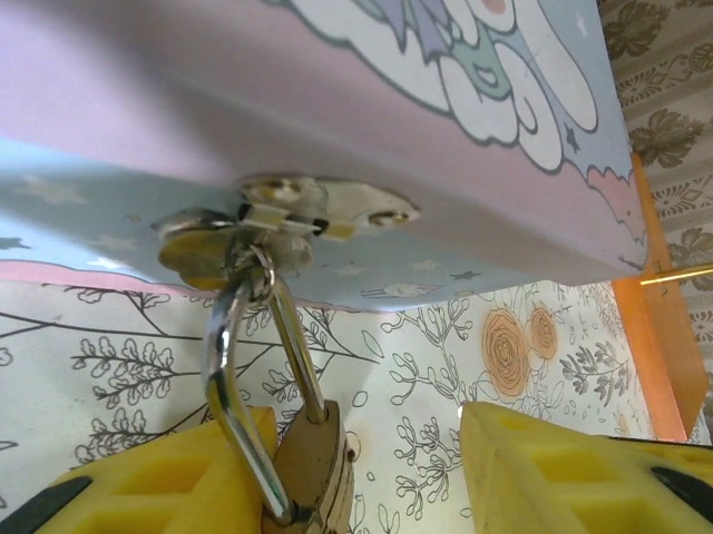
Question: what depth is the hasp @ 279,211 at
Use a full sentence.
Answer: The z-distance from the camera to the hasp @ 279,211 is 5.2 cm.

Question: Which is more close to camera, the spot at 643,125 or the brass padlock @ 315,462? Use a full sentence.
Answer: Of the spot at 643,125 and the brass padlock @ 315,462, the one in front from the camera's view is the brass padlock @ 315,462.

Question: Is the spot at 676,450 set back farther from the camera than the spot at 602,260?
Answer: yes

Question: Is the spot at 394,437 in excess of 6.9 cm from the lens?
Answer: yes

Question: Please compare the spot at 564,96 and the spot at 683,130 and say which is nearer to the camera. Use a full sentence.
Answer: Depth-wise, of the spot at 564,96 and the spot at 683,130, the nearer is the spot at 564,96.

